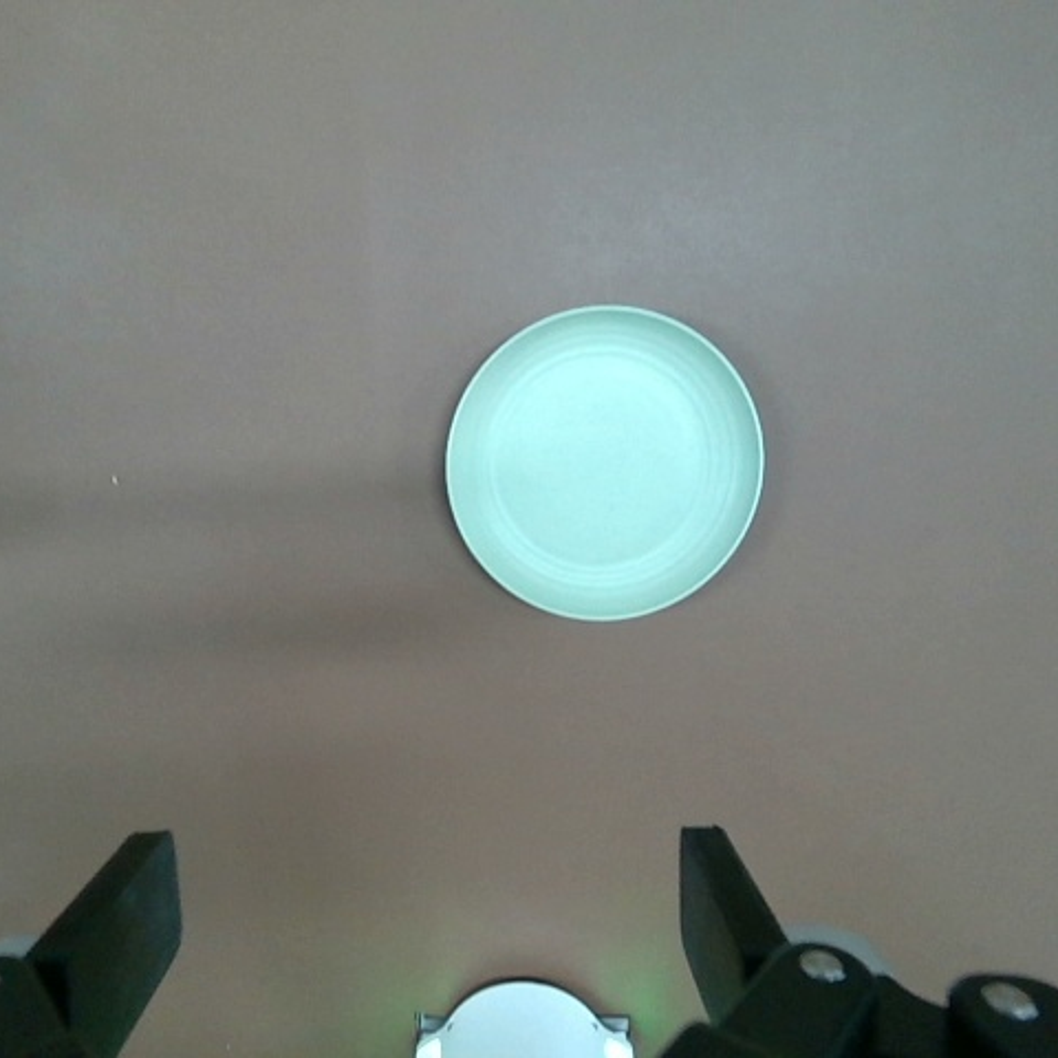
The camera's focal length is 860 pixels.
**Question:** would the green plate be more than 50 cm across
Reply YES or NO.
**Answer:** NO

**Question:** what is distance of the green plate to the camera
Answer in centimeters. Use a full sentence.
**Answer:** The green plate appears at a camera distance of 62.1 cm.

